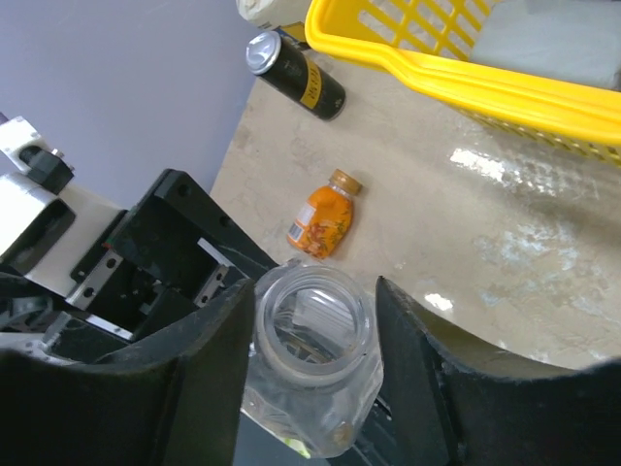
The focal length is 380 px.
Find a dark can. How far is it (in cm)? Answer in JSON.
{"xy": [273, 58], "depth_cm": 44.6}
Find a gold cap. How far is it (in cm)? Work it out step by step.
Location: (340, 177)
Endpoints: (333, 174), (359, 191)
Span in the image = √((359 - 333)² + (191 - 174)²) = 31 px
Actual span ≈ 4.1 cm
Distance = focal length × actual span / span in the image = 380 × 4.1 / 31 = 50.3 cm
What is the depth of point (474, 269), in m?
0.41
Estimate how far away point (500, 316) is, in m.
0.38
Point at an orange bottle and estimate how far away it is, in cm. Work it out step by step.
Location: (322, 223)
Endpoints: (304, 251), (350, 178)
Span in the image = √((350 - 304)² + (251 - 178)²) = 86 px
Actual span ≈ 11.2 cm
Distance = focal length × actual span / span in the image = 380 × 11.2 / 86 = 49.5 cm
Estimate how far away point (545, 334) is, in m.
0.36
